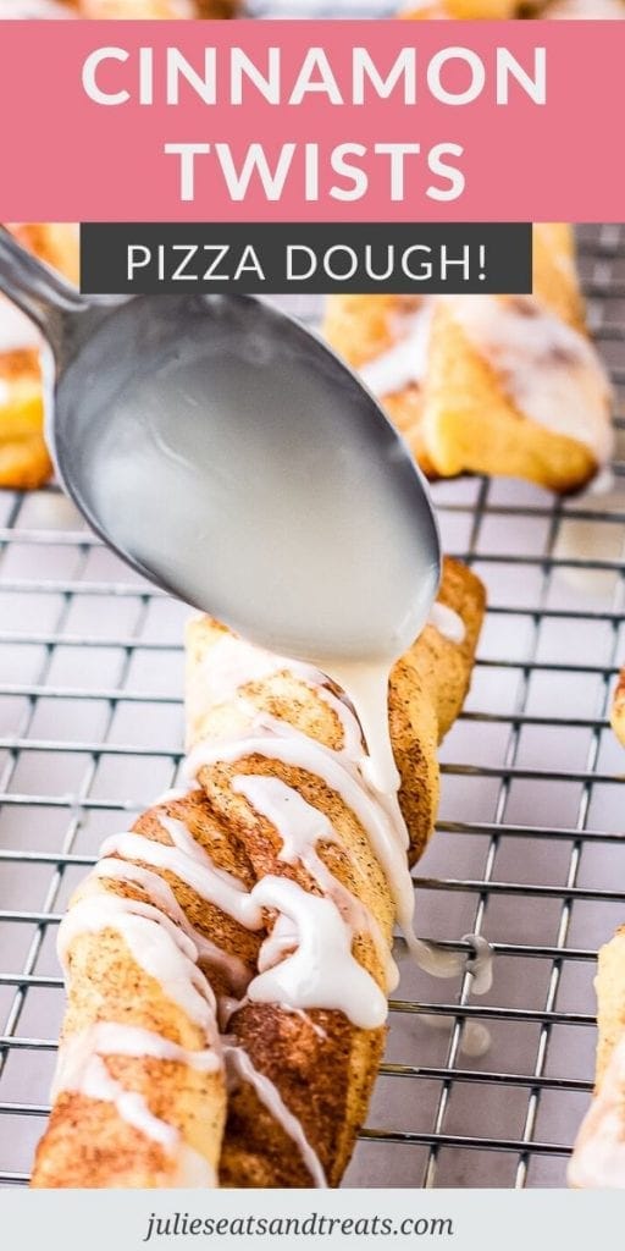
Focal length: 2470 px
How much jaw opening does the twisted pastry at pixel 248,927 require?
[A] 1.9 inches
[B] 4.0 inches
A
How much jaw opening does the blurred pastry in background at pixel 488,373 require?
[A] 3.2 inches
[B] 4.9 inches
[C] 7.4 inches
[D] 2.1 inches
D
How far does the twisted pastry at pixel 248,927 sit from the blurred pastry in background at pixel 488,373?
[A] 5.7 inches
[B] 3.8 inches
A
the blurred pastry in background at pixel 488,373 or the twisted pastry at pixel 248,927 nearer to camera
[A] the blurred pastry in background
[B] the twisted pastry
B
